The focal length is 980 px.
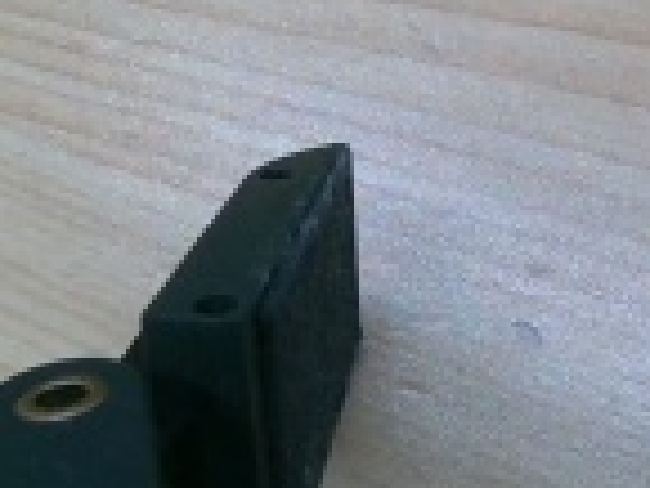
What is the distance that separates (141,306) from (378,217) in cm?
2.8

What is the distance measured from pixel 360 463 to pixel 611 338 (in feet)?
0.10

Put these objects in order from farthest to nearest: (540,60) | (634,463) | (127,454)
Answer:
(540,60), (634,463), (127,454)

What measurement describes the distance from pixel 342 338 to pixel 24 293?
44mm

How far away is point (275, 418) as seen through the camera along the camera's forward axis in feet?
0.22

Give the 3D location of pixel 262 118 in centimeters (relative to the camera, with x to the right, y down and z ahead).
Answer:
(-0.7, -1.6, 12.4)

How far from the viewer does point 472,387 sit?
0.10 meters

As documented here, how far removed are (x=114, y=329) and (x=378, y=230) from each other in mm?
31

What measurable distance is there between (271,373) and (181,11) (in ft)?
0.27

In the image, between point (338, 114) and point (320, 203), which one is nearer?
point (320, 203)

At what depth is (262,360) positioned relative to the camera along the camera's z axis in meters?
0.07

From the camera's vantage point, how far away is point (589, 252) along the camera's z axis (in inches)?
4.28

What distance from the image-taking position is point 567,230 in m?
0.11

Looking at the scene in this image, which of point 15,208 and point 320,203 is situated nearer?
point 320,203

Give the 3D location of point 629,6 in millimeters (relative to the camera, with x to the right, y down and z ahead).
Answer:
(40, -32, 123)

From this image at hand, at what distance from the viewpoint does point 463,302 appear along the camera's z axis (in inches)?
4.28

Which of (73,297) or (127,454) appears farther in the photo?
(73,297)

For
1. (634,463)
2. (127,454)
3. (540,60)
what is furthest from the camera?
(540,60)

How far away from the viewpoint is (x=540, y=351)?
0.10 m

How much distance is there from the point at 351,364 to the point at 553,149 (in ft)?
0.12

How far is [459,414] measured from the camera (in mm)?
103

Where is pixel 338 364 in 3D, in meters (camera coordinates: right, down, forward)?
(0.002, 0.011, 0.088)

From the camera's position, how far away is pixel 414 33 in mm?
127
